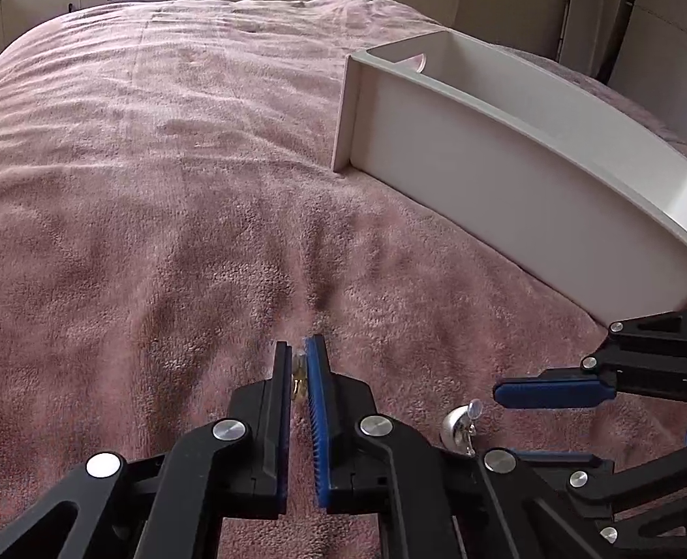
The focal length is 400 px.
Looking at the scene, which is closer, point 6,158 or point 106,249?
point 106,249

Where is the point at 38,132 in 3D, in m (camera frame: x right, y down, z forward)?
(-0.246, -0.118, 0.242)

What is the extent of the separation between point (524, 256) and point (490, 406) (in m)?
0.121

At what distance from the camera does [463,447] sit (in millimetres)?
171

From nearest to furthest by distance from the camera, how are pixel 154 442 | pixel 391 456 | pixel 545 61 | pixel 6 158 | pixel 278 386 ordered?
1. pixel 391 456
2. pixel 278 386
3. pixel 154 442
4. pixel 6 158
5. pixel 545 61

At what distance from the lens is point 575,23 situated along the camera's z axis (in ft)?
5.210

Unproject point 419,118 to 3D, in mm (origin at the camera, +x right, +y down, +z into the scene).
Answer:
(53, -106, 250)

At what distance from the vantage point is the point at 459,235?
270 millimetres

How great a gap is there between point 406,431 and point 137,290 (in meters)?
0.153

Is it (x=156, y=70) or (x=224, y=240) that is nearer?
(x=224, y=240)

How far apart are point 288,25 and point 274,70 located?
0.738 feet

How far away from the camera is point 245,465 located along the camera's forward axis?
0.074m

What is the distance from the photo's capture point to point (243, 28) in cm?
50.2

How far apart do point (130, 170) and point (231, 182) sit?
2.84 inches

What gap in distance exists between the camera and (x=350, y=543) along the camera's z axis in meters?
0.132

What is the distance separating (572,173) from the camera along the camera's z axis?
202mm

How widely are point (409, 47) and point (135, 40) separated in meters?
0.368

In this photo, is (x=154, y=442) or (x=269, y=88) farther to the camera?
(x=269, y=88)

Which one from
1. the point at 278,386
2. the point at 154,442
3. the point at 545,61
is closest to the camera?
the point at 278,386

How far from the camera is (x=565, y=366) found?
21.2 centimetres

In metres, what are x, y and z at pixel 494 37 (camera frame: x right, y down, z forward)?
(0.755, -1.107, 1.548)

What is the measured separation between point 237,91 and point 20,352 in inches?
12.17

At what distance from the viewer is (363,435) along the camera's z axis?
0.081 m
